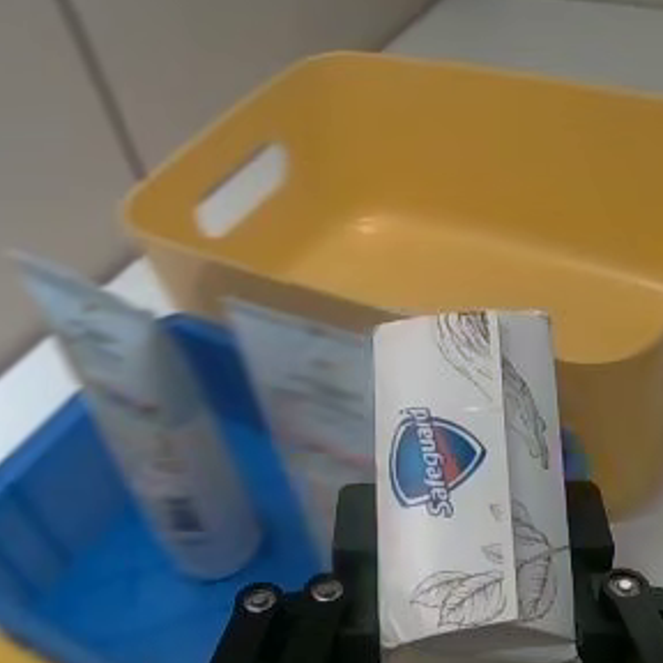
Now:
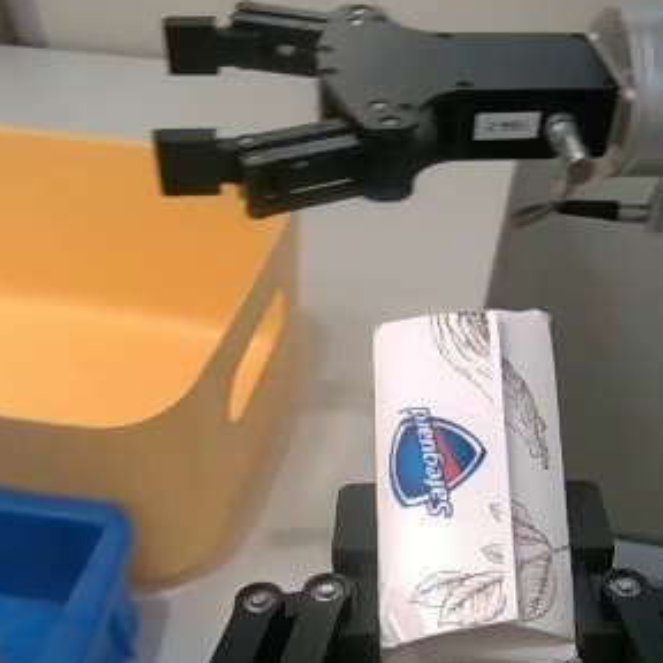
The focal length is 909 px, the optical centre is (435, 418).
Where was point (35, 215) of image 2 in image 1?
[504, 153]
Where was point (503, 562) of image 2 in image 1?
moved
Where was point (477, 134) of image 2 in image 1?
out of view
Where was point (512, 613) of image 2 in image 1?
moved
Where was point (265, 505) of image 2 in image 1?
out of view
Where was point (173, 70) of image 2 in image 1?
out of view
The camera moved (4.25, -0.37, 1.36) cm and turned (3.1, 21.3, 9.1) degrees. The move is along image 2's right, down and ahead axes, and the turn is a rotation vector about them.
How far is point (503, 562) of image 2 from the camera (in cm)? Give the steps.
Same point in image 1: it moved, so can't triangulate
Depth ≈ 14.5 cm
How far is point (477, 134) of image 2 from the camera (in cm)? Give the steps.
Same point in image 1: out of view, so can't triangulate
Depth ≈ 29.1 cm
